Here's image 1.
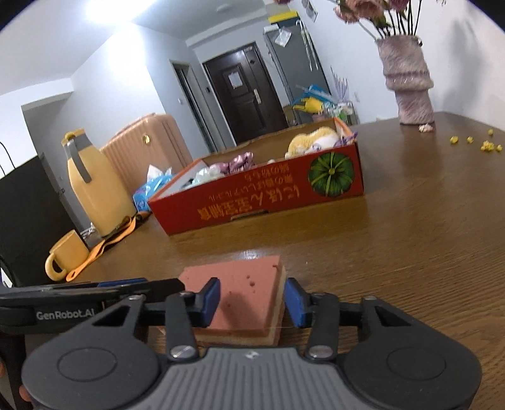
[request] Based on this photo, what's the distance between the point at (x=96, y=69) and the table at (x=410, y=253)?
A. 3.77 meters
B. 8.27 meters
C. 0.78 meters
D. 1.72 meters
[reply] A. 3.77 meters
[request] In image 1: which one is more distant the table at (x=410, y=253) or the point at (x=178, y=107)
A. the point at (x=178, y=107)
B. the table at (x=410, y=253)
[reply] A. the point at (x=178, y=107)
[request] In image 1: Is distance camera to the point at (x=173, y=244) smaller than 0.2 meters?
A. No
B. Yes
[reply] A. No
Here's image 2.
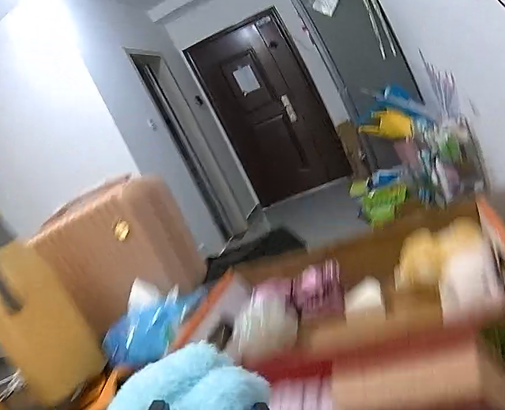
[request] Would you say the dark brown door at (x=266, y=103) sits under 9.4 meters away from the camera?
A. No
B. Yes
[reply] B. Yes
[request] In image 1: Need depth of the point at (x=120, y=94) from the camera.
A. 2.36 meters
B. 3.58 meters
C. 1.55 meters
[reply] A. 2.36 meters
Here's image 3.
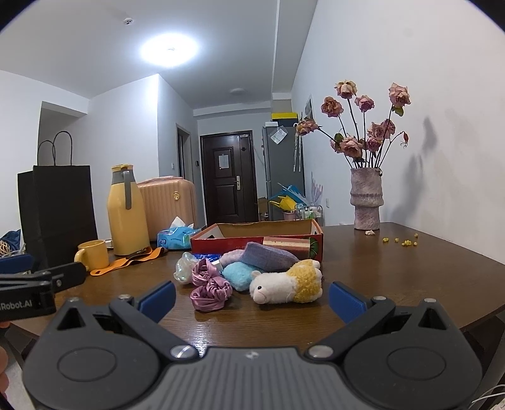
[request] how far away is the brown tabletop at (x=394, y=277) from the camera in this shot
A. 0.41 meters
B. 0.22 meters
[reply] A. 0.41 meters
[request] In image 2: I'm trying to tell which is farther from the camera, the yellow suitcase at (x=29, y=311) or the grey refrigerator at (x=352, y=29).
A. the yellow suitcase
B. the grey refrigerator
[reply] B. the grey refrigerator
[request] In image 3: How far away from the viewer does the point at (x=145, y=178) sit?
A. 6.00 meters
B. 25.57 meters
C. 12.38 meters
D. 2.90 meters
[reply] D. 2.90 meters
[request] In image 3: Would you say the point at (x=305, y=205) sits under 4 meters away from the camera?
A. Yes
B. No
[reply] A. Yes
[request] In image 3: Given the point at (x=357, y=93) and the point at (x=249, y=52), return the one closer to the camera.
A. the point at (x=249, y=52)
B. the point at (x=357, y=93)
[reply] B. the point at (x=357, y=93)
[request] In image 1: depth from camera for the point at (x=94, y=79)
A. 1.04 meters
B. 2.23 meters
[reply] B. 2.23 meters
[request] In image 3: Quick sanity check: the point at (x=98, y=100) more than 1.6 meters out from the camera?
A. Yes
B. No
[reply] A. Yes
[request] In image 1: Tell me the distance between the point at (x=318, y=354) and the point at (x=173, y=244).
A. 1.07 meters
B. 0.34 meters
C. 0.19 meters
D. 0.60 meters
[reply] B. 0.34 meters
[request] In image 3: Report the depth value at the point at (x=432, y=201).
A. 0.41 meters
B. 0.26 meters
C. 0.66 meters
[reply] C. 0.66 meters
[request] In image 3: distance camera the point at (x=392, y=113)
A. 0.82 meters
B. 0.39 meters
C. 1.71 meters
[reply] A. 0.82 meters
